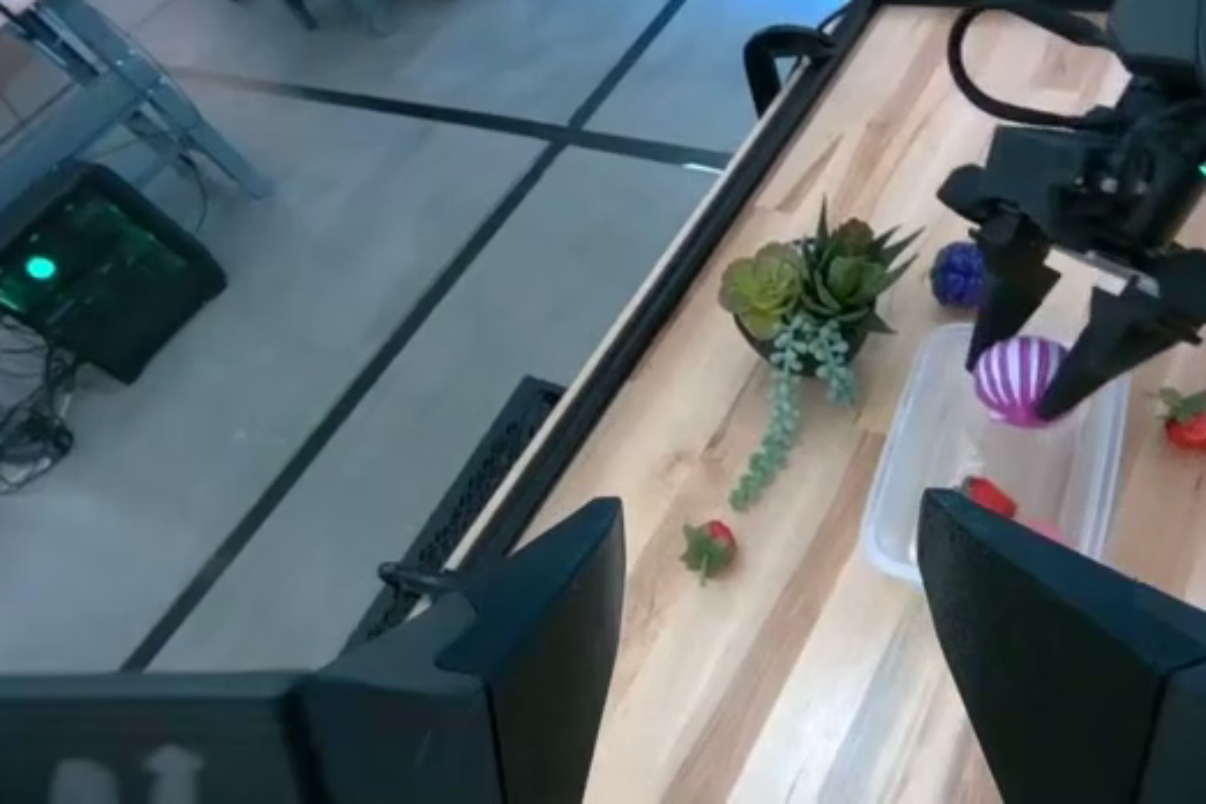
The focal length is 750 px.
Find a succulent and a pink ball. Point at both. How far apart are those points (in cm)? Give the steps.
Succulent: at (761, 280), depth ≈ 51.5 cm
Pink ball: at (1017, 366), depth ≈ 39.2 cm
Offset in the image plane ≈ 14.0 cm
Depth offset = 51.5 - 39.2 = 12.3 cm
Straight-line distance = sqrt(offset in the image plane^2 + depth offset^2) = sqrt(14.0^2 + 12.3^2) = 18.6 cm
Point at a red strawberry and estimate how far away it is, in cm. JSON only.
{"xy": [1195, 423], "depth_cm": 43.0}
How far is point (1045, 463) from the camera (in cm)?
46.7
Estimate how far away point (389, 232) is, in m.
2.295
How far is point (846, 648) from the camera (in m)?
0.446
